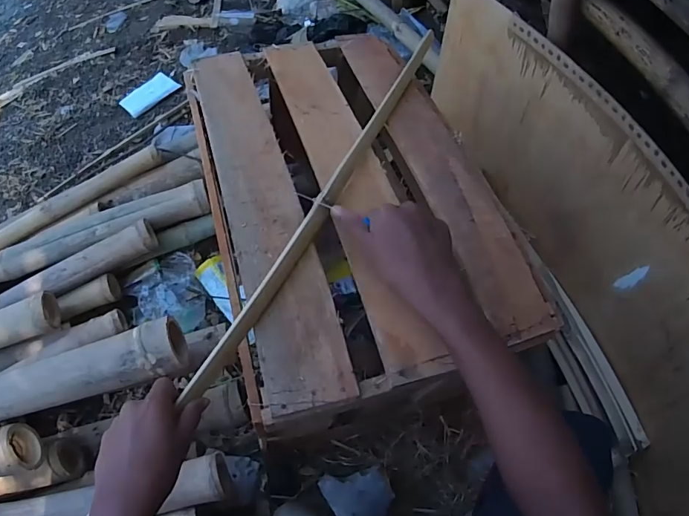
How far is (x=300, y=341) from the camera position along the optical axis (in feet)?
1.454

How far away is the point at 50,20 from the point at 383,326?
2340 mm

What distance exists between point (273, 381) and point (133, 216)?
0.635 meters

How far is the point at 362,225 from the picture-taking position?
0.468 meters

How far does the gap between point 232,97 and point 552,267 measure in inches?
26.24

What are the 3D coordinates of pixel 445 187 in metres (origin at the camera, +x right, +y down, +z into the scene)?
(0.134, -0.089, 0.579)

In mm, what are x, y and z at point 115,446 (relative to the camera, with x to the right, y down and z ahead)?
(-178, 156, 313)

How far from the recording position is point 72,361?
0.562 metres

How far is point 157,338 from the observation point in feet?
1.844

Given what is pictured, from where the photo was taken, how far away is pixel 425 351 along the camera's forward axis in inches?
17.86

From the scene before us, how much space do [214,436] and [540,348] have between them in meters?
0.607

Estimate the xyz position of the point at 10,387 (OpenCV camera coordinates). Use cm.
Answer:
(-48.9, 20.1, 53.0)

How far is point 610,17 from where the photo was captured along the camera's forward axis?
58.9cm

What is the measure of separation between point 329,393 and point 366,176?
0.282m

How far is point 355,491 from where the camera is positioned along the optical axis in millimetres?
676

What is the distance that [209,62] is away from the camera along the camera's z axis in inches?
26.80

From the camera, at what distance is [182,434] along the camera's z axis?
34.3 centimetres

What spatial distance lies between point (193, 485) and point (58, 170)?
3.535 ft
